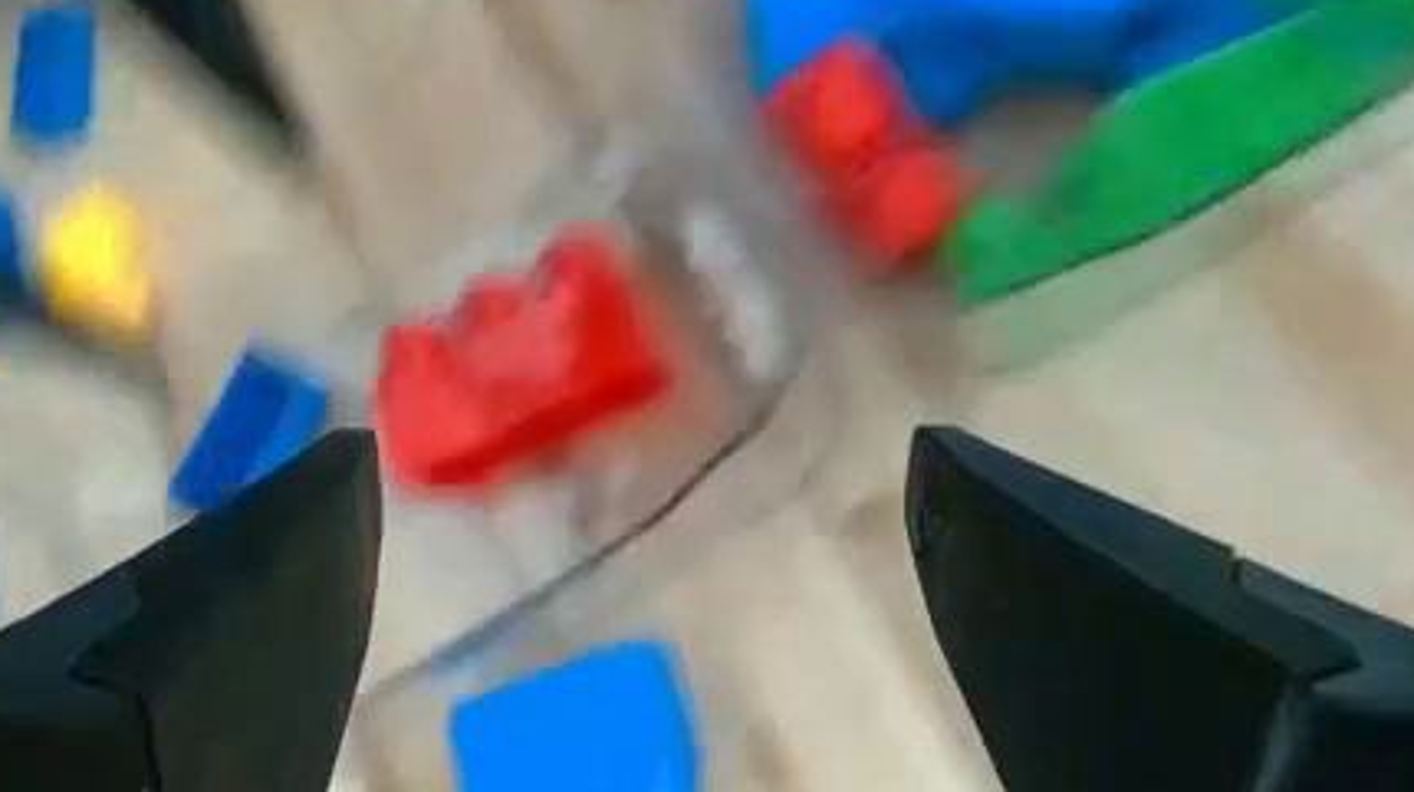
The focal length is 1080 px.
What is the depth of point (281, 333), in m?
0.44
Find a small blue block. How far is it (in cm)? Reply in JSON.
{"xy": [57, 37], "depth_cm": 54.6}
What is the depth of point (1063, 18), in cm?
27.3
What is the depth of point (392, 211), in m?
0.43
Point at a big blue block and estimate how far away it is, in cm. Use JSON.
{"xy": [577, 744], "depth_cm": 30.7}
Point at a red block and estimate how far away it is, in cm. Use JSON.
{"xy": [511, 372], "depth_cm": 34.5}
